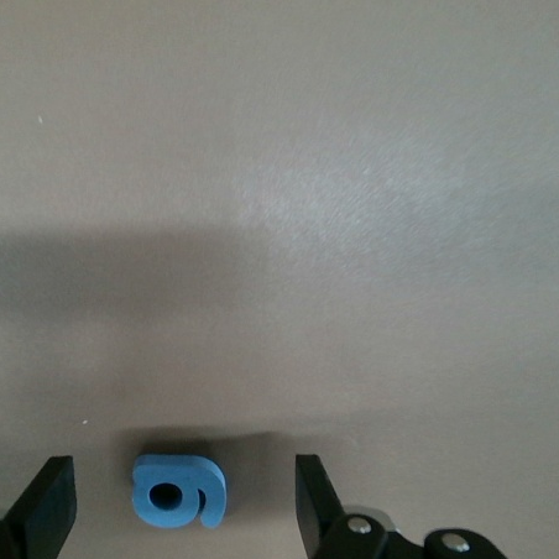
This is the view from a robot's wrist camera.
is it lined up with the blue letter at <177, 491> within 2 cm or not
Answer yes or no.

Yes.

